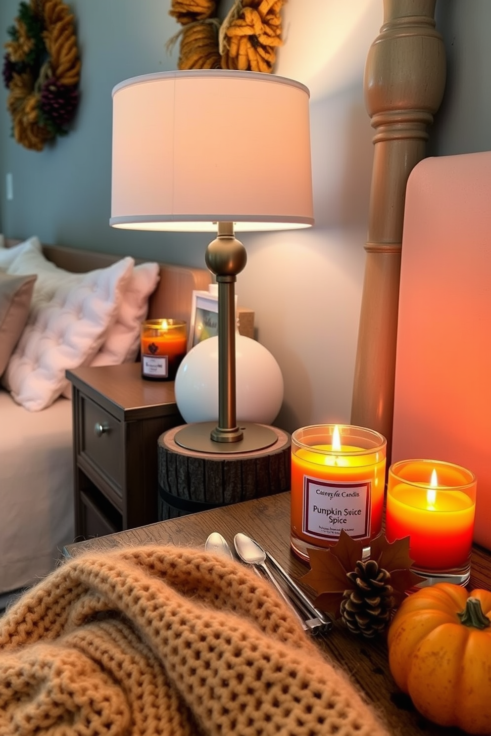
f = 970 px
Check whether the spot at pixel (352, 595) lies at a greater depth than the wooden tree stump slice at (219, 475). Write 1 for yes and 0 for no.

0

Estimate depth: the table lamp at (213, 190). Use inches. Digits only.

47.0

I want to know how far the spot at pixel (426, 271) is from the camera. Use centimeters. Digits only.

113.5

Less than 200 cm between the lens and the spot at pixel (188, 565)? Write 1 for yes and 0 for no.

1

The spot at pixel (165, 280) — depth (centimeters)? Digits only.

188.3

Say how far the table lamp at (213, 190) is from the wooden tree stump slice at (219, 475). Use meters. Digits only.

0.367

